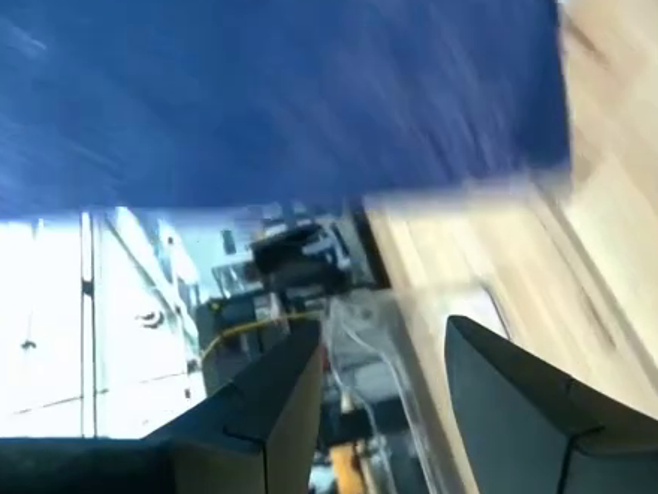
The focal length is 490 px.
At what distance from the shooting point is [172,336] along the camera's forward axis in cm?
379.4

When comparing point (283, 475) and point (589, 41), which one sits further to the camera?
point (589, 41)

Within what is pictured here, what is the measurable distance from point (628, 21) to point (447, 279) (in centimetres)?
27.2

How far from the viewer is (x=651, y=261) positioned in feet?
0.626

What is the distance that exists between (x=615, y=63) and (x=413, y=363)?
444 mm

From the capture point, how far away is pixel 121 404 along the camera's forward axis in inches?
136.31

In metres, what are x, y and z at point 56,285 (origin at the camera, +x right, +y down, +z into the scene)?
(-2.012, 0.283, 3.623)

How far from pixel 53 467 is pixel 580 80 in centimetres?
23.4

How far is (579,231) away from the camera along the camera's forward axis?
23.3 centimetres

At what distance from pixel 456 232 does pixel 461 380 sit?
0.990ft

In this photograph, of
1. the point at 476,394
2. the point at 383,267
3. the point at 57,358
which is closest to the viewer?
the point at 476,394

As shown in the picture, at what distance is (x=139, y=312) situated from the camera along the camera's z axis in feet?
12.568

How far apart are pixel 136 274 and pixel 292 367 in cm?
420.2

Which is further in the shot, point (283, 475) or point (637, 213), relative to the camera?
point (637, 213)

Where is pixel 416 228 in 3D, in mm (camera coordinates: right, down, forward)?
(87, -18, 476)

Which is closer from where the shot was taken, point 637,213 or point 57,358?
point 637,213

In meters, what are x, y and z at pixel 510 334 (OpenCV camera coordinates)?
(0.126, 0.061, 0.330)

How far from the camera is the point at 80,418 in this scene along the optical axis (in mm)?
3303

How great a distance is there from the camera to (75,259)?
12.431 ft

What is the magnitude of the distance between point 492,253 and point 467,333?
0.831 ft

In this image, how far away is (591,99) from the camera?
20.4 cm

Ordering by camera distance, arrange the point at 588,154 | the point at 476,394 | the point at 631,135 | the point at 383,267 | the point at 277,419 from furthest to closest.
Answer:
the point at 383,267 → the point at 588,154 → the point at 631,135 → the point at 476,394 → the point at 277,419

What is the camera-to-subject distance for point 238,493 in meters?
0.044
